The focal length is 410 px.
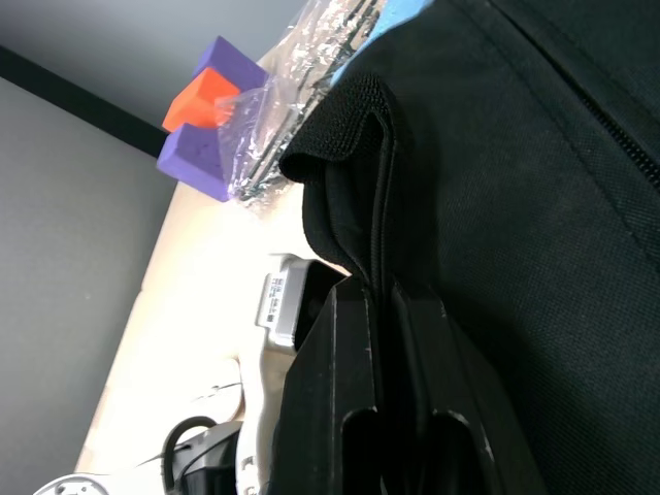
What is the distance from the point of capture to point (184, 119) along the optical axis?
0.468 metres

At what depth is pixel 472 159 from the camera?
0.371 feet

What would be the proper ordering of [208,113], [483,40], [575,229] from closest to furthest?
[575,229], [483,40], [208,113]

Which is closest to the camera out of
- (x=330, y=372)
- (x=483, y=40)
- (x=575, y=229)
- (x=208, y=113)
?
(x=330, y=372)

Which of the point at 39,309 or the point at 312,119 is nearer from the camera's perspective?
the point at 312,119

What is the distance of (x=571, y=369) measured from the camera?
0.078m

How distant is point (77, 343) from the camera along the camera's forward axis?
618 mm

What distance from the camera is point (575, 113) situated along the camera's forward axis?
105mm

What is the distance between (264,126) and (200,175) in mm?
94

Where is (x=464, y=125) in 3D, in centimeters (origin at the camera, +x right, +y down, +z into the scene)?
(4.0, -3.6, 12.1)

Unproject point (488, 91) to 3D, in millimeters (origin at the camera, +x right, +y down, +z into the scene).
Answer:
(49, -48, 125)

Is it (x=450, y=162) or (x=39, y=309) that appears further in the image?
(x=39, y=309)

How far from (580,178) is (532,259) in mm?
24

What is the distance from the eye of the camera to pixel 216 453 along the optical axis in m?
0.173

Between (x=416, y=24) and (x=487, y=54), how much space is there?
4.8 centimetres

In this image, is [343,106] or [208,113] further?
[208,113]

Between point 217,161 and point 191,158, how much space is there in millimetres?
30

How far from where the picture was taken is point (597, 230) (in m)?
0.087

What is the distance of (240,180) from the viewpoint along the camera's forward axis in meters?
0.469

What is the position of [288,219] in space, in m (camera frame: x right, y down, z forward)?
(-0.040, -0.025, 0.376)

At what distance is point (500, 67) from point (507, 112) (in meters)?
0.022

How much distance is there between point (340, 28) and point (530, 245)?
0.400 meters

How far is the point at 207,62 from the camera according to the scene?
0.468 m
